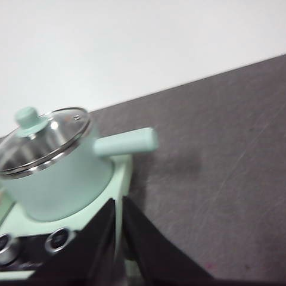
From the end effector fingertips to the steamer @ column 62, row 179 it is 22.3 centimetres.
